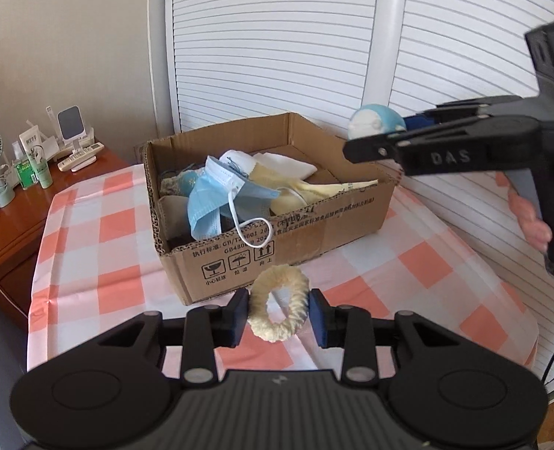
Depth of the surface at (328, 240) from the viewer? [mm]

Approximately 282 mm.

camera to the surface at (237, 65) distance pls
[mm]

Approximately 638 mm.

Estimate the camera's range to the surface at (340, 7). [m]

Approximately 0.395 m.

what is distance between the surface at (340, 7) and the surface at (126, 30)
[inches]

Approximately 27.5 in.

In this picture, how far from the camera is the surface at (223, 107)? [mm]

Approximately 755 mm.

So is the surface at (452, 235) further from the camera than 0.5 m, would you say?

No.

